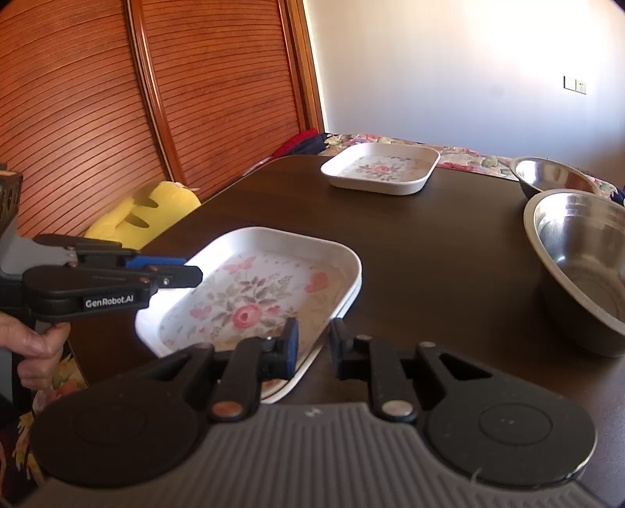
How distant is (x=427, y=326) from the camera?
0.606ft

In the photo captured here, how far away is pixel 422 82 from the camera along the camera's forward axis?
163.8cm

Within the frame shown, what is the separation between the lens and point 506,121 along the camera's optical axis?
146.0 centimetres

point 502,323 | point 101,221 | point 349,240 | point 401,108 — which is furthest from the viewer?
point 401,108

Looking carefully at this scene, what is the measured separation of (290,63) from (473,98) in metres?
1.252

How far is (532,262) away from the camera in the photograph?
0.208 m

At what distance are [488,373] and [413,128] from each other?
216.7 cm

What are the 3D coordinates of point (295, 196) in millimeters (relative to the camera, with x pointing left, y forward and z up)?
(24, 374, 78)

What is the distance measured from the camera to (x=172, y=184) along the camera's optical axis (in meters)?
0.706

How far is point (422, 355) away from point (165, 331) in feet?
0.557

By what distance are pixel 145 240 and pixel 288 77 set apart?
3.094 feet

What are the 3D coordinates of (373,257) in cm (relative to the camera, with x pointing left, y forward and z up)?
(-5.2, 25.1, -0.1)

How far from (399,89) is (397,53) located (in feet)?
0.921

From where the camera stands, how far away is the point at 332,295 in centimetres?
18.1

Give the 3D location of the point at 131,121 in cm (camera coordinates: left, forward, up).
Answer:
(54.5, 67.2, 40.2)

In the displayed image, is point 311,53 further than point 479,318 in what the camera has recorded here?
Yes

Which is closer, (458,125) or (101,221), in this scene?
(101,221)

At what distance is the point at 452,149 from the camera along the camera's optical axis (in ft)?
3.870

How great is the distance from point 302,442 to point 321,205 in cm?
31.1

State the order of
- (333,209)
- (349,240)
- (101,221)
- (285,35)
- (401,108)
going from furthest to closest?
(401,108), (285,35), (101,221), (333,209), (349,240)

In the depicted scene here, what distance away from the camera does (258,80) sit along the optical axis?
0.991m

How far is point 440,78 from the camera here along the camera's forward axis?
5.094 ft

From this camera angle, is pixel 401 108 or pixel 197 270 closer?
pixel 197 270
